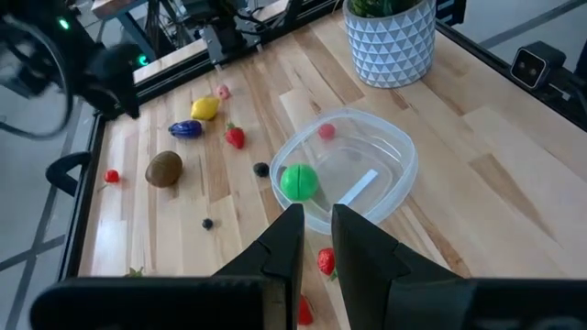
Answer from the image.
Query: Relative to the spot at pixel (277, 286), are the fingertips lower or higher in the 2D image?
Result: higher
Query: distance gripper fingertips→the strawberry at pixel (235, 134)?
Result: 16.4 in
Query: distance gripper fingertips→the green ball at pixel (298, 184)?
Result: 10.5 in
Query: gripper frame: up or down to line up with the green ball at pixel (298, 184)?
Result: down
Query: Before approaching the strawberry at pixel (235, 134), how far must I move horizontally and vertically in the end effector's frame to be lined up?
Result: 4.5 in left; 2.5 in down
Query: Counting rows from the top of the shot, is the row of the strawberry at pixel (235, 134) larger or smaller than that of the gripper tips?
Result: smaller
